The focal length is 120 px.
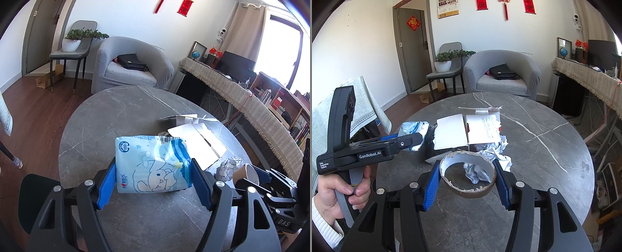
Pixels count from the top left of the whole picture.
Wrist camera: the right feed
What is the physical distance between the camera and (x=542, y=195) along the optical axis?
63mm

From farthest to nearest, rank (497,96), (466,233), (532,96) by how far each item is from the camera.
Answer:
(532,96), (497,96), (466,233)

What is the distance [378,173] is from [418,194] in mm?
180

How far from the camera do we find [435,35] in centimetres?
132.5

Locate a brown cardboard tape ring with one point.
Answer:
(468, 174)

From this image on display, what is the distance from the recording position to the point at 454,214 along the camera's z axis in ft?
0.406

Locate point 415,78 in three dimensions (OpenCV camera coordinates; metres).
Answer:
(-1.116, -1.145, 2.233)

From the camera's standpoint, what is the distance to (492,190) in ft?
0.483

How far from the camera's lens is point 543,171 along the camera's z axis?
15.6 cm

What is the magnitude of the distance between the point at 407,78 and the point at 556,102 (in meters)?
2.602

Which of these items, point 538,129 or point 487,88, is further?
point 487,88

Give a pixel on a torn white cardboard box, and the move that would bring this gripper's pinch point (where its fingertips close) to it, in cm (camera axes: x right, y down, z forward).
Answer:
[467, 128], offset (0.0, -4.0, 6.0)

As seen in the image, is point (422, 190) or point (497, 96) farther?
point (497, 96)

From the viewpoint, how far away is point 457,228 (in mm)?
109

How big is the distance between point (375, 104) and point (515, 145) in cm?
73.5

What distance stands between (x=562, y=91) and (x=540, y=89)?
0.388 meters

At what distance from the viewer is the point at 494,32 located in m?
1.110

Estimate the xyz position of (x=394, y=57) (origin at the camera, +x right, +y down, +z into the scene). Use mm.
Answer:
(-1360, -1386, 1626)

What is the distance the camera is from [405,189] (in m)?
0.066
